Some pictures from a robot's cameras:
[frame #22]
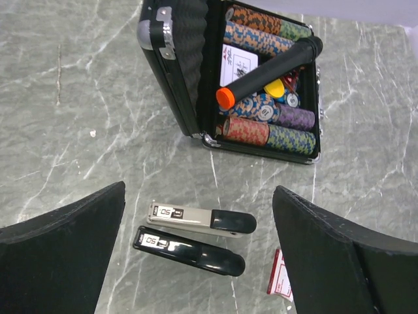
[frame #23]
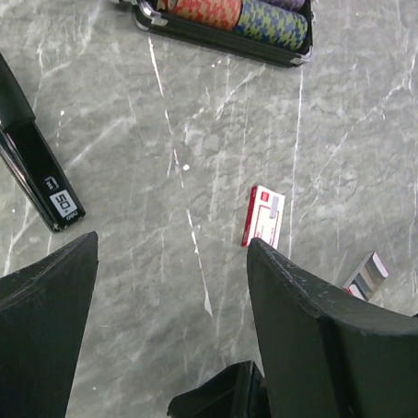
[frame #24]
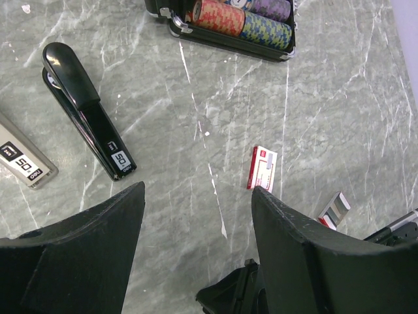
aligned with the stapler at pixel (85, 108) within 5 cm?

no

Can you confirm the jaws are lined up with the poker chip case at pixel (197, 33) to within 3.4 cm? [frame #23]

no

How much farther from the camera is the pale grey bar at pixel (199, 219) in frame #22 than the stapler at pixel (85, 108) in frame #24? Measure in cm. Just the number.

9.1

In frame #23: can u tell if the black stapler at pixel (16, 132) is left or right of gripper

left

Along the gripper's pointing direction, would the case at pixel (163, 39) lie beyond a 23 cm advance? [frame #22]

no

